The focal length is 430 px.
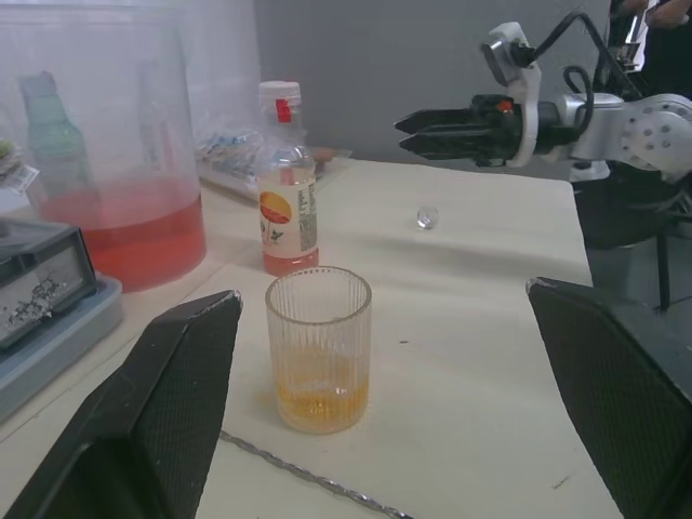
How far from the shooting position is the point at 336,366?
25.8 centimetres

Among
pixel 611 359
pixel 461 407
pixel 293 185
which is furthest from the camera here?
pixel 293 185

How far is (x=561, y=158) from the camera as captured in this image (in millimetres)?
404

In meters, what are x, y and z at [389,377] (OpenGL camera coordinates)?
(0.036, -0.094, -0.335)

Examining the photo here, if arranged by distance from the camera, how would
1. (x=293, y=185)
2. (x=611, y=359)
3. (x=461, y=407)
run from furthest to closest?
(x=293, y=185) > (x=461, y=407) > (x=611, y=359)

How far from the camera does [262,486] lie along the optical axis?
10.12 inches

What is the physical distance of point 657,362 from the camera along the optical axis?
0.202 feet

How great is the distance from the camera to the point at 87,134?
36.7 centimetres

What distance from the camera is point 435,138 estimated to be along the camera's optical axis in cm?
39.6

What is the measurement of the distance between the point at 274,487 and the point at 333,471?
0.037 metres

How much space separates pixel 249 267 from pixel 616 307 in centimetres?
44.5

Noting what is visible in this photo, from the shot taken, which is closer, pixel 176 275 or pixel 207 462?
pixel 207 462

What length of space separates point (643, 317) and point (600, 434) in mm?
22

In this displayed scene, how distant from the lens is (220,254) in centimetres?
51.7

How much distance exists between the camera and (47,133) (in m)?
0.358

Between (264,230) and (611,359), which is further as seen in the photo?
(264,230)

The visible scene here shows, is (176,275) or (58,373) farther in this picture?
(176,275)

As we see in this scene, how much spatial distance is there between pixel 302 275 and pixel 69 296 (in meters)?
0.210

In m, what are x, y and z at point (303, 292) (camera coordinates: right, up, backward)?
(-0.028, -0.024, -0.298)

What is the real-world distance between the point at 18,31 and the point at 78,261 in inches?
7.08

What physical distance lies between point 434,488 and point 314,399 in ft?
0.292

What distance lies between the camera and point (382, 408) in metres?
0.309

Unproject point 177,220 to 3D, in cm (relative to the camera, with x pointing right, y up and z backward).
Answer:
(-17.1, 3.9, -44.1)
